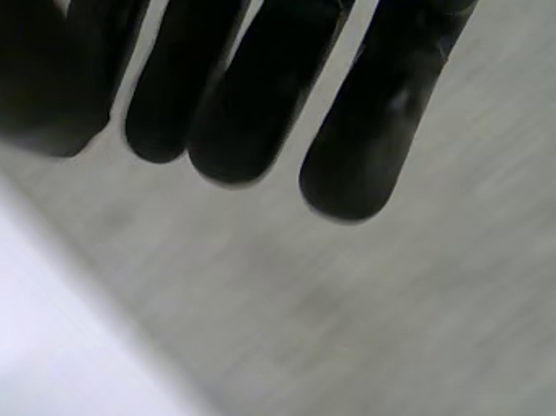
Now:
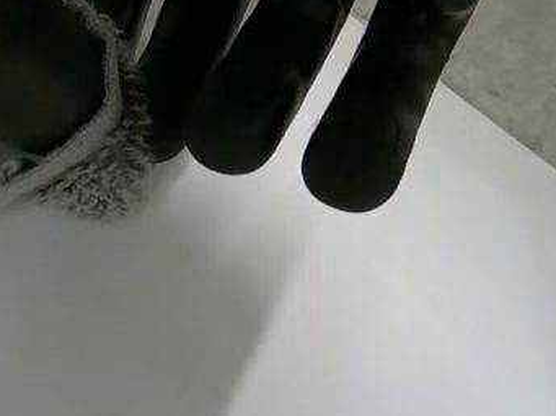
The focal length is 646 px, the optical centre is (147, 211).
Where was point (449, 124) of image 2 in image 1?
out of view
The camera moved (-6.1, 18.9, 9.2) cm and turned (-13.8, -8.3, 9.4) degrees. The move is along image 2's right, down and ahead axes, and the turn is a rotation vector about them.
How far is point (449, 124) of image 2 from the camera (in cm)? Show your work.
In image 1: out of view, so can't triangulate
Depth by eye ≈ 46.0 cm
